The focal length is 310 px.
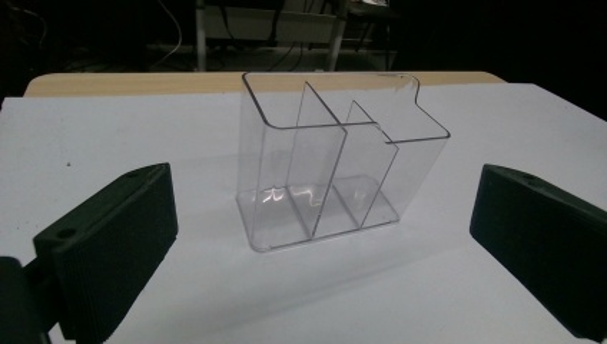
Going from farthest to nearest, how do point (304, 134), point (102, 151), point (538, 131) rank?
point (538, 131) → point (102, 151) → point (304, 134)

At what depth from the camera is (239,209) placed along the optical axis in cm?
23.7

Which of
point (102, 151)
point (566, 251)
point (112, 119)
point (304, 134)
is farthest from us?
point (112, 119)

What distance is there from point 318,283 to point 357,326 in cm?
3.5

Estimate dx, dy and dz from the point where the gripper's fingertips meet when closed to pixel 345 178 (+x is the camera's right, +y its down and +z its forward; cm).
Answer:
(1.7, -0.4, 8.1)

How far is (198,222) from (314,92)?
0.403ft

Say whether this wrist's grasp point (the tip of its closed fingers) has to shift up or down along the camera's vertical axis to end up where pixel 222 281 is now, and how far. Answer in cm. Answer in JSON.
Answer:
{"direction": "down", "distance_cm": 6.1}

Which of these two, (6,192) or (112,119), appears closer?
(6,192)

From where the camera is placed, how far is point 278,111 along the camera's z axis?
0.21 meters

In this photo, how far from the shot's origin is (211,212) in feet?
0.76

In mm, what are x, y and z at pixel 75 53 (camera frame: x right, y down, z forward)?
(-1183, -614, 1596)

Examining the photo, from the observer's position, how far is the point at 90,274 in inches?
2.31

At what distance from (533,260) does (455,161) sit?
29.1cm

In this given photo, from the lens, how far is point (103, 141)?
0.27 m

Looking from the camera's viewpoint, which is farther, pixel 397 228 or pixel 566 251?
pixel 397 228

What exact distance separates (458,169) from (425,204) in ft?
0.27

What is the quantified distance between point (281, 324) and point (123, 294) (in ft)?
0.42

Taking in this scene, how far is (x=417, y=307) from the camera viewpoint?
0.20m

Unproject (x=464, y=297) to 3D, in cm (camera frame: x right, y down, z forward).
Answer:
(11.2, 8.7, 21.4)

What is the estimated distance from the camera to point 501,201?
3.37 inches

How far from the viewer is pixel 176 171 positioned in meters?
0.26

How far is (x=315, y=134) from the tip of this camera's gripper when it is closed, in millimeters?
55

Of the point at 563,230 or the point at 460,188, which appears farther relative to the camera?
the point at 460,188

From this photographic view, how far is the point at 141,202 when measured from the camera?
74 millimetres

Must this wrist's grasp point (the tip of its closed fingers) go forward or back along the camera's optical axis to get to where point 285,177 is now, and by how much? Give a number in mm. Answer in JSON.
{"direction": "forward", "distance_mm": 65}

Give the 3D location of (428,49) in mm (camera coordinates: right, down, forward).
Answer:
(544, -533, 1343)

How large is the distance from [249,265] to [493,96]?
494 mm
